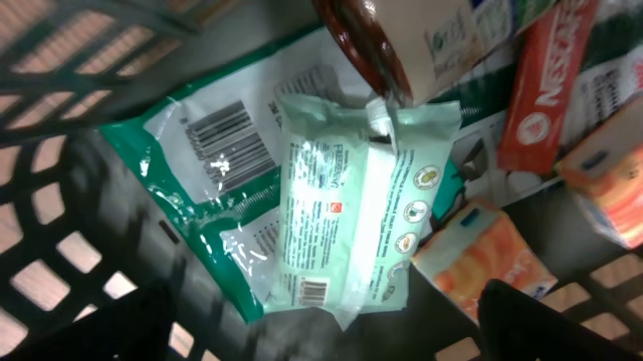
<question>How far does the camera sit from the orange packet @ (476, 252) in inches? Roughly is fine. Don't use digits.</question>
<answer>six inches</answer>
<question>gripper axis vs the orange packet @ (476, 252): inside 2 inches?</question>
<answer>no</answer>
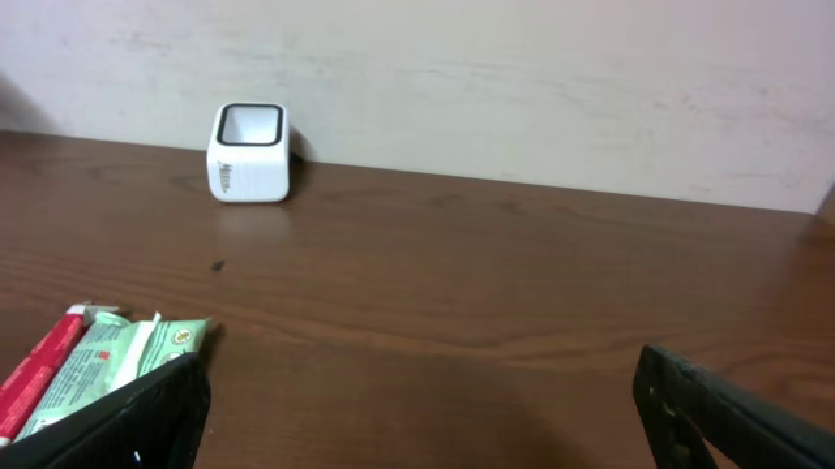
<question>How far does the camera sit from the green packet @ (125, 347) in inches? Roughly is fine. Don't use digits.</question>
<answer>eleven inches</answer>
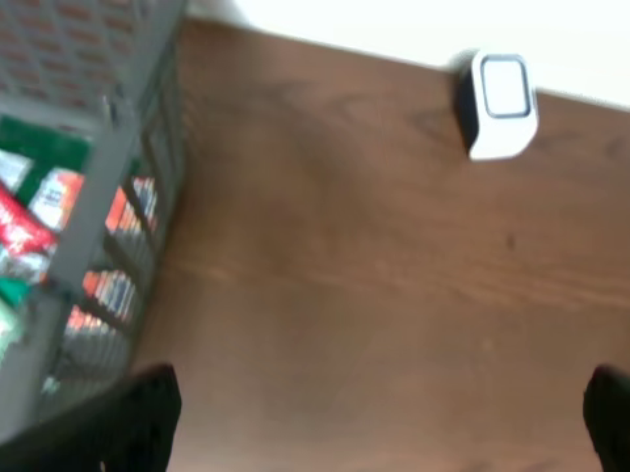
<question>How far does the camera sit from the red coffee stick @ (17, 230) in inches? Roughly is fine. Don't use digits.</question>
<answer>fifteen inches</answer>
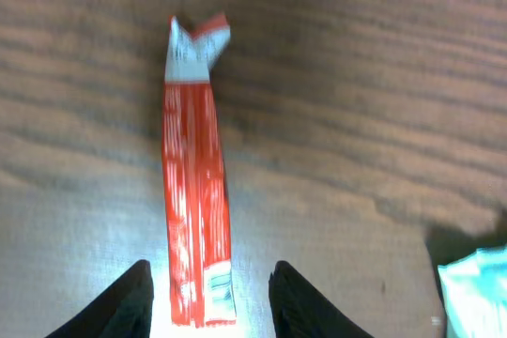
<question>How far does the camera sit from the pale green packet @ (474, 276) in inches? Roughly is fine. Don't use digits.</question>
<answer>six inches</answer>
